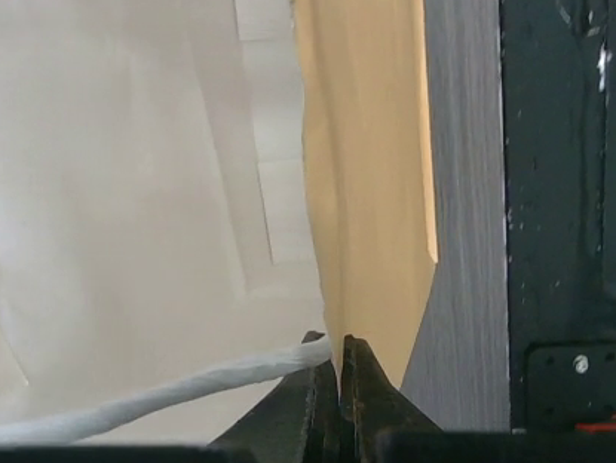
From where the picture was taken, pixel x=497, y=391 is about 0.41m away.
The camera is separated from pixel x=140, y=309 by 0.40m.
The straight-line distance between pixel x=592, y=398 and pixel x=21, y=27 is 0.45m.
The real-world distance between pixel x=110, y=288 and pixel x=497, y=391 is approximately 0.28m.
